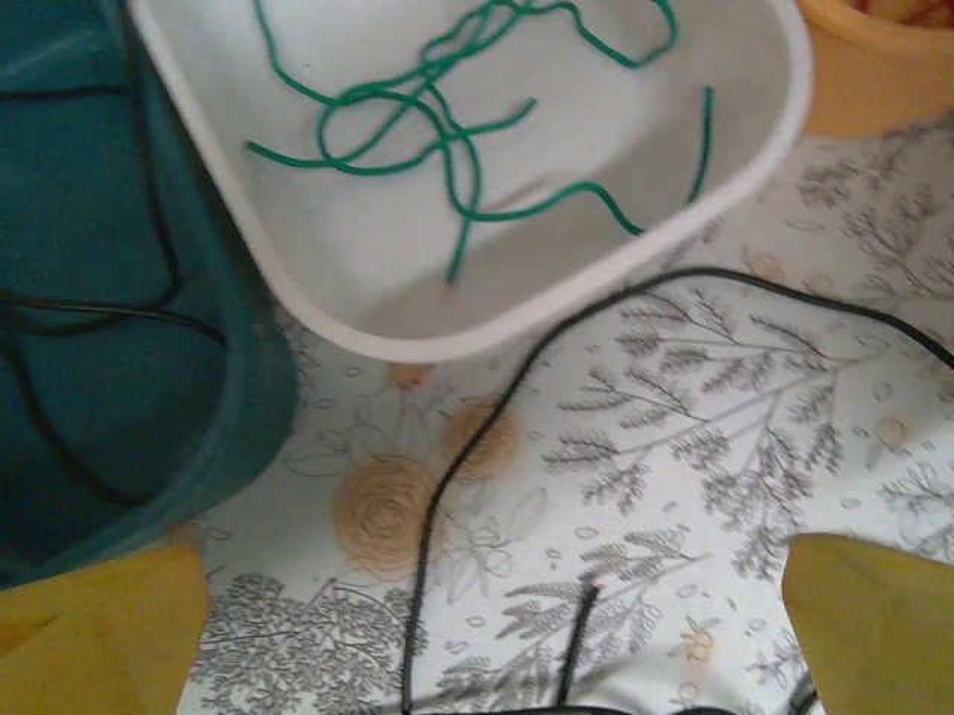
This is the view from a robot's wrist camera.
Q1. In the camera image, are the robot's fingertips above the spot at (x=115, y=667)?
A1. yes

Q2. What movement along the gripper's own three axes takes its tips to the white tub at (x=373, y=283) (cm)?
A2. left by 4.3 centimetres, up by 0.2 centimetres and forward by 13.8 centimetres

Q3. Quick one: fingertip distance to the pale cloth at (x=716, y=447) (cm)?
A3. 13.0 centimetres

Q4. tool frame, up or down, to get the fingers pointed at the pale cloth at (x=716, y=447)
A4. down

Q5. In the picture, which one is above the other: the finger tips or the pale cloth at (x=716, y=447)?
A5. the pale cloth at (x=716, y=447)

